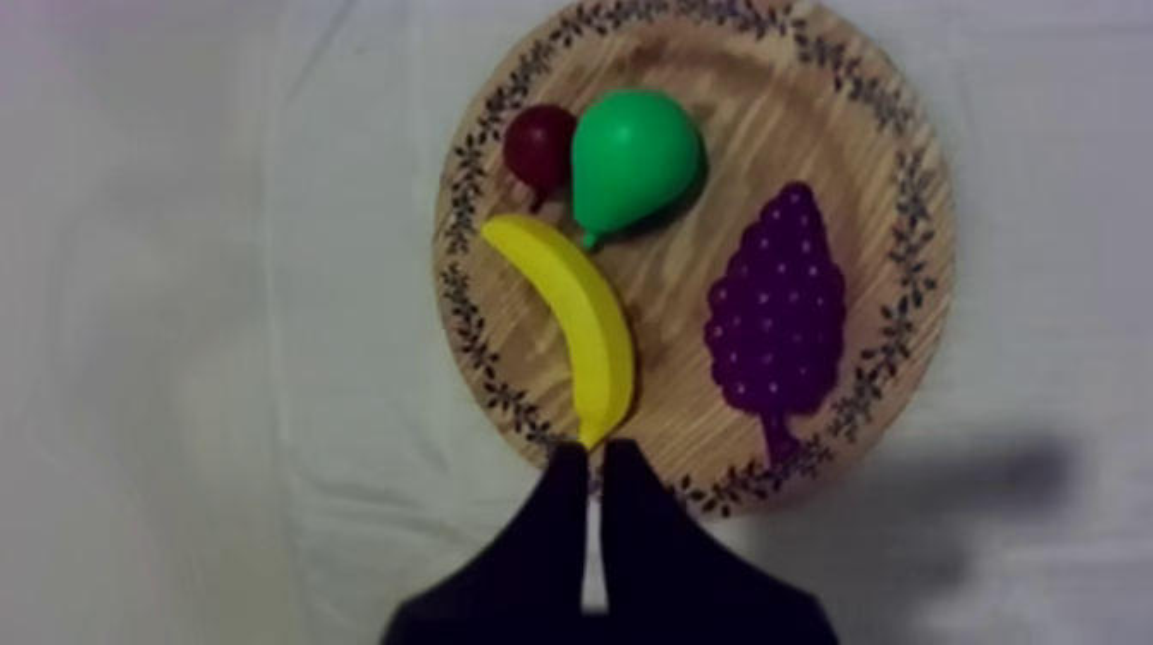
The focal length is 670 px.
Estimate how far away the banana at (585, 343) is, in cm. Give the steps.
Real span ≈ 13.4 cm
Edge pixels: (525, 216), (622, 421)
Span in the image = sqrt((622 - 525)^2 + (421 - 216)^2) = 227 px
Depth = focal length * real span / span in the image = 670 * 13.4 / 227 = 39.6 cm
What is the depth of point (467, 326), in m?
0.444
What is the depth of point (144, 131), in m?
0.475
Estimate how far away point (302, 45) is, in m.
0.544
